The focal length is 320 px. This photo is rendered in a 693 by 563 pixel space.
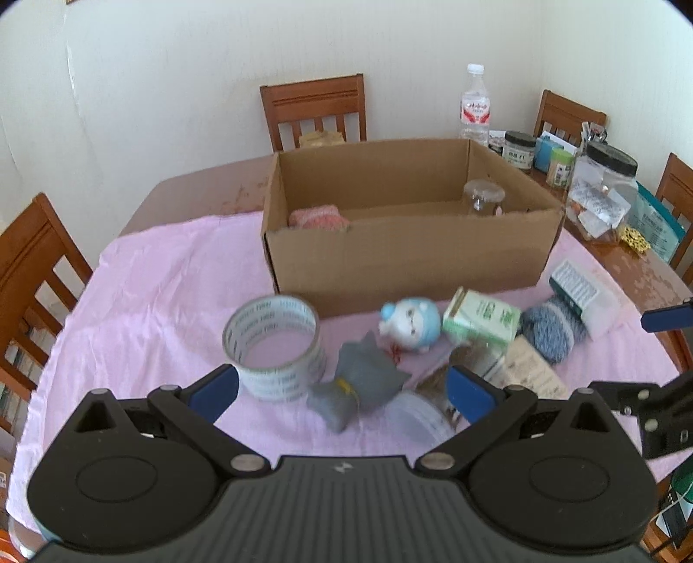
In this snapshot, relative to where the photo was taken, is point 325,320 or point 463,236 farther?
point 325,320

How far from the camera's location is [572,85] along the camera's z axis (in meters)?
0.887

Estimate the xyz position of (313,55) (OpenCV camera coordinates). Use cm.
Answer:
(-10.8, -85.6, 93.9)

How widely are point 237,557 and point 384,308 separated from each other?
245 millimetres

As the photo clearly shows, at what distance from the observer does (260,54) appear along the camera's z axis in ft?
2.964

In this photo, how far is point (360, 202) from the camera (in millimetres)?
460

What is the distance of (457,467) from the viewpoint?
0.180 feet

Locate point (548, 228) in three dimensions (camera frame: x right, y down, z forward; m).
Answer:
(0.201, -0.061, 0.266)

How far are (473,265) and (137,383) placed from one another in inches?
13.57

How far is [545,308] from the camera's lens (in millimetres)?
246

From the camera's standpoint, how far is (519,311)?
25.2cm

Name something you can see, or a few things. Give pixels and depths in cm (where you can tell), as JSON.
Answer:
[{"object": "cardboard box", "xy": [407, 256], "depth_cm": 26.8}, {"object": "water bottle", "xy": [475, 106]}, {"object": "glass jar", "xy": [484, 197]}, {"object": "tape roll", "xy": [274, 347], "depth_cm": 29.4}, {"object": "pink cloth", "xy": [160, 286], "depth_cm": 36.3}, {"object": "pink roll", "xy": [318, 217], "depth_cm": 38.8}]

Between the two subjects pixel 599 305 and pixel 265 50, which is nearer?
pixel 599 305

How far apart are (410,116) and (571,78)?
0.771 m

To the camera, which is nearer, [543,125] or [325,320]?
[325,320]

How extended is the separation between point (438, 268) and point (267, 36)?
1.114m

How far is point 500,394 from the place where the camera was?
9.8 cm

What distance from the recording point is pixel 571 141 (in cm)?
99.2
